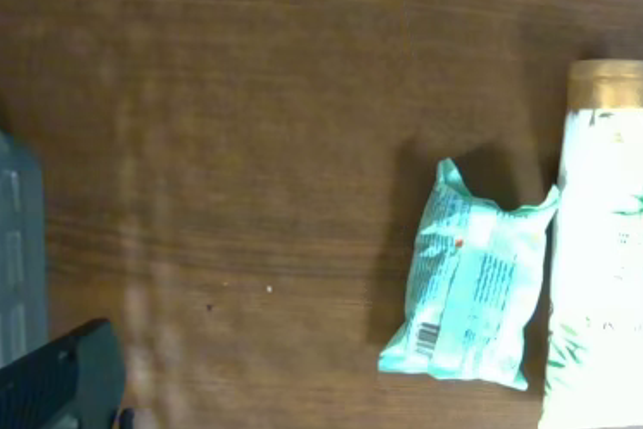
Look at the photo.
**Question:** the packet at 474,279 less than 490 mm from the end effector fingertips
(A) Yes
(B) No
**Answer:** (A)

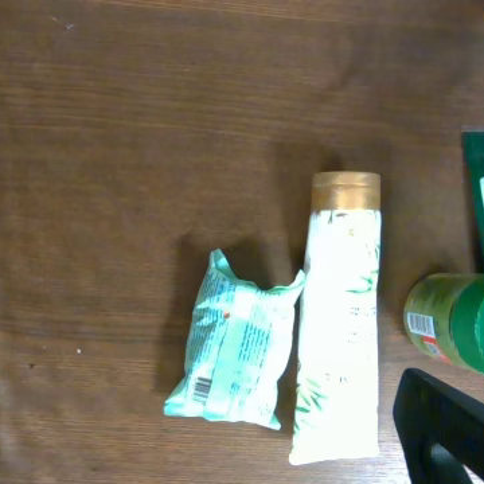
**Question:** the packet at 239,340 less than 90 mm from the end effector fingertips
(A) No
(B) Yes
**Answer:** (A)

